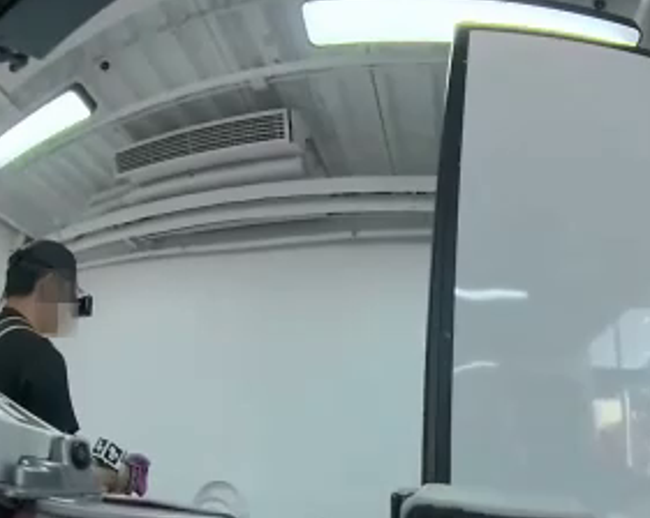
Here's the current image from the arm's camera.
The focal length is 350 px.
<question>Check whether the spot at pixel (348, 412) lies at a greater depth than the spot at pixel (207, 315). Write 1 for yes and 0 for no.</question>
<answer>0</answer>
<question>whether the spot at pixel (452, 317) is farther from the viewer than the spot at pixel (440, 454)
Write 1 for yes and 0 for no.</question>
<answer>1</answer>
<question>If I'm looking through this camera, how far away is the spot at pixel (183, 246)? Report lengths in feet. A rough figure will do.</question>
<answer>About 10 ft</answer>
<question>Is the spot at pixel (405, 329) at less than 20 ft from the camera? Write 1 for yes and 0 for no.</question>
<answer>1</answer>
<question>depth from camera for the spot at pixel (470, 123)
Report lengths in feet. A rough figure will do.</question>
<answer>About 1 ft</answer>
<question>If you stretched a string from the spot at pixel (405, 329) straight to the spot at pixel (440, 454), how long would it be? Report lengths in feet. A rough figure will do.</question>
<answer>About 7 ft</answer>
